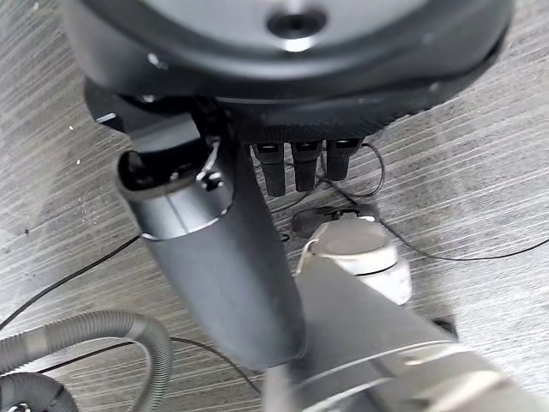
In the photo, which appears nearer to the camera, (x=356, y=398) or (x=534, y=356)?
(x=356, y=398)

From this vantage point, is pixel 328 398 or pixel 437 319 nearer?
pixel 328 398

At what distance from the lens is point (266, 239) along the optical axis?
82 millimetres

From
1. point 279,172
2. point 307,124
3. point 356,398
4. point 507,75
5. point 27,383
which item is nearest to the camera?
point 307,124

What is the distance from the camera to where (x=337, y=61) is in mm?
50

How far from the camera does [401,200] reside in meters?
0.560

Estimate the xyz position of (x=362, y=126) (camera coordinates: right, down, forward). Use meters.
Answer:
(0.025, -0.025, 0.074)

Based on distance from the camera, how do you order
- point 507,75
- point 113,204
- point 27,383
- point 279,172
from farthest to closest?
1. point 113,204
2. point 507,75
3. point 27,383
4. point 279,172

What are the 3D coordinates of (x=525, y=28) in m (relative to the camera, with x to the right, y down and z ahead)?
(0.476, -0.350, 0.475)

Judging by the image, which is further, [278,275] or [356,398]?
[356,398]

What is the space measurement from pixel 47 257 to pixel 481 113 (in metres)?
1.285

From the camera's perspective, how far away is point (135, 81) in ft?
0.166

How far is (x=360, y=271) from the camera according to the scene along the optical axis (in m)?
0.299

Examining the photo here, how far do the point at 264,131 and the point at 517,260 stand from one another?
26.30 inches

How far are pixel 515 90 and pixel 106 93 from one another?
0.692 m

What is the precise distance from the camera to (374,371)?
12.2 cm

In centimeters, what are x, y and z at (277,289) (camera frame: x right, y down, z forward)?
(0.1, 2.6, 9.0)

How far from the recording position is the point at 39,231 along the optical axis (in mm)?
881

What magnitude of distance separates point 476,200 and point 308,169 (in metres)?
0.534

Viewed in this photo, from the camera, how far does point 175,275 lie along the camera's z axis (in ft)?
0.252

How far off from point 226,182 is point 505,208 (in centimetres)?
64.8

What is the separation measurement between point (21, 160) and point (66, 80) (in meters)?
0.335

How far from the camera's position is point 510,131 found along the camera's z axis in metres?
0.497
